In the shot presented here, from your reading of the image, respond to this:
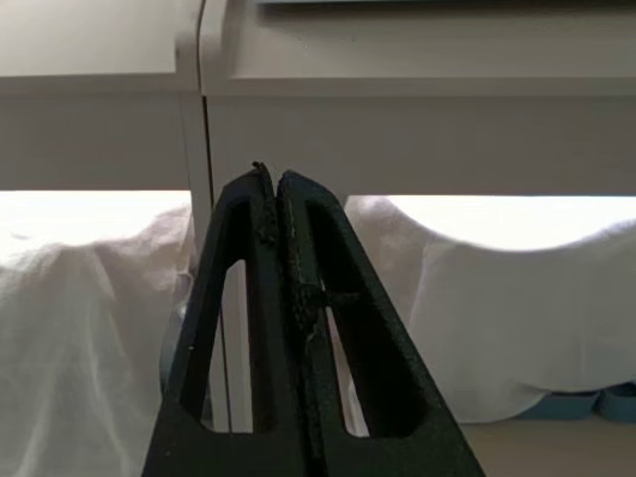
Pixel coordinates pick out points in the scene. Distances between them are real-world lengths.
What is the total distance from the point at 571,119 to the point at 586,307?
1.068ft

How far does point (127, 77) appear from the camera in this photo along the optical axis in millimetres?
509

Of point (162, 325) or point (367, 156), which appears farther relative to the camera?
point (162, 325)

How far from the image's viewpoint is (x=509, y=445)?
0.891m

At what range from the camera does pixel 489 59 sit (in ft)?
1.745

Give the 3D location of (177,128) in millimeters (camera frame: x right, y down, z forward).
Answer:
(-100, -77, 543)

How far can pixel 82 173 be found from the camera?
1.854ft

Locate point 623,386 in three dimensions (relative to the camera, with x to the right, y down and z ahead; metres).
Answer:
(0.330, 0.163, 0.908)

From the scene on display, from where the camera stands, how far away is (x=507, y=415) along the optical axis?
0.885 m

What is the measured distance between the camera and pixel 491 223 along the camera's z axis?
79.3 cm

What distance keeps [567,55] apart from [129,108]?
0.961 ft

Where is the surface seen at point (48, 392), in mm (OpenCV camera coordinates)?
(-295, 168, 819)

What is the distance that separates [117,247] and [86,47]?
0.990ft

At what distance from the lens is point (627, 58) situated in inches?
21.05

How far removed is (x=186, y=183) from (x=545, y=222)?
1.273 ft

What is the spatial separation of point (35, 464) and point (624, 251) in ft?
2.126

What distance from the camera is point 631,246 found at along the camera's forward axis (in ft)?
2.600

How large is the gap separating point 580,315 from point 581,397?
133mm

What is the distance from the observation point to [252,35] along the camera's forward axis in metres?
0.551

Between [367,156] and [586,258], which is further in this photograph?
[586,258]

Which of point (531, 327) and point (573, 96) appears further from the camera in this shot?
point (531, 327)
